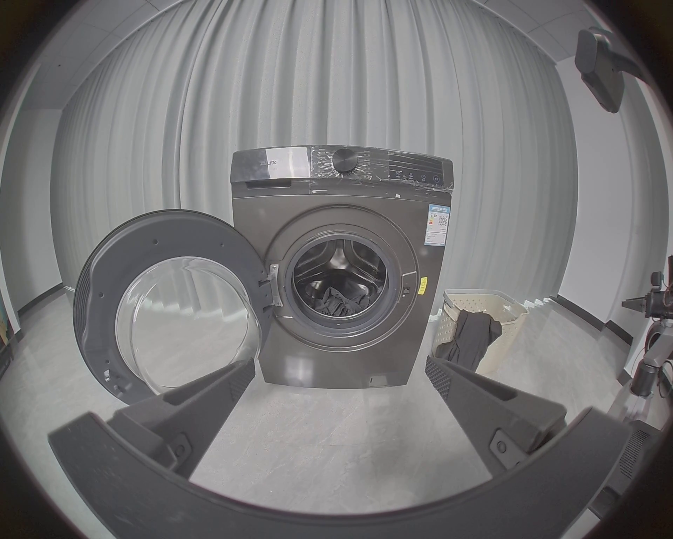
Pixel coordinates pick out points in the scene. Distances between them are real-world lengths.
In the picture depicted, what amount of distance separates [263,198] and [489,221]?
1.369 m

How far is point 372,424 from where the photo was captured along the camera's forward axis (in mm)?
525

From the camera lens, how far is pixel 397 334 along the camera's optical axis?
571mm

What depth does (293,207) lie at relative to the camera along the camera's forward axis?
0.440 m

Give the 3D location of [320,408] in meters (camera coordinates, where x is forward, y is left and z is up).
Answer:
(0.588, 0.065, -0.534)

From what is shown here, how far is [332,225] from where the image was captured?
1.532ft

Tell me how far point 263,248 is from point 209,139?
2.956ft

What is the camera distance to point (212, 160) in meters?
0.818

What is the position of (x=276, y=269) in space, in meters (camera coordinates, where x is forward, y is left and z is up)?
(0.503, 0.174, -0.002)

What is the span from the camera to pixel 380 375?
638mm

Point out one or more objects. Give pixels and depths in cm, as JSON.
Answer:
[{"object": "machine", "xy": [339, 267], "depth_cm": 81.7}]

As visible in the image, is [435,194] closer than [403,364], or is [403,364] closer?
[435,194]

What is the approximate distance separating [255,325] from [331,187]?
36.2 cm

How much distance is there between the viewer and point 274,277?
50.8 cm

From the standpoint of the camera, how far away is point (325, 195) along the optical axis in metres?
0.428

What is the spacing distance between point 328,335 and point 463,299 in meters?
0.714

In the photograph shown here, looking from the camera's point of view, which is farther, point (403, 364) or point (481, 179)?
point (481, 179)

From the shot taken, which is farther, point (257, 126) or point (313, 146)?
point (257, 126)
